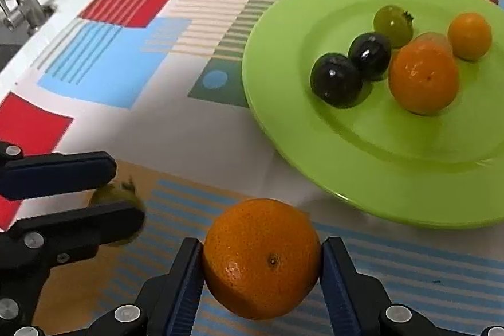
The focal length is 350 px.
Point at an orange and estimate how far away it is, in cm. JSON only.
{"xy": [261, 250], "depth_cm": 10.3}
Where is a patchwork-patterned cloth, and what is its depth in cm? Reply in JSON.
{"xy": [108, 92], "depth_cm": 23.6}
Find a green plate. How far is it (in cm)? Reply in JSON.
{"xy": [471, 164], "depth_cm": 16.2}
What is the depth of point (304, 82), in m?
0.20
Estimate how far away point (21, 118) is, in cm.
22.8
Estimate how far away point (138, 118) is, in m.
0.22
